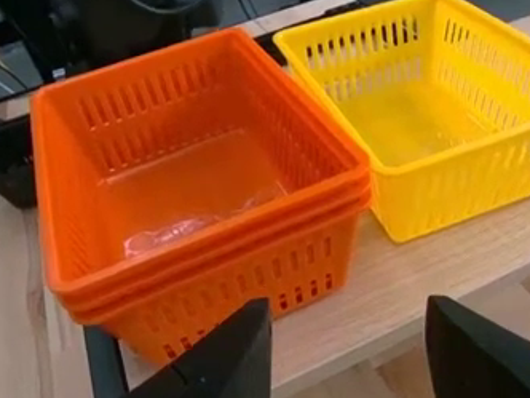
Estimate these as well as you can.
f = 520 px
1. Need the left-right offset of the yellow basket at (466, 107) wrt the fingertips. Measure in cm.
8.7 to the right
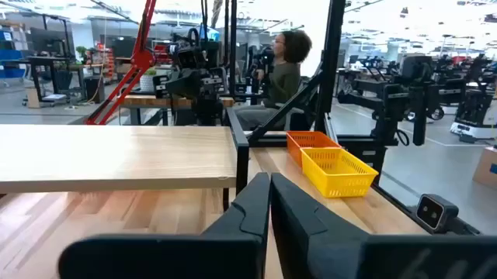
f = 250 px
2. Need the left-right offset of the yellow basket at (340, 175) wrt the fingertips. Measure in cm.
16.2 to the right
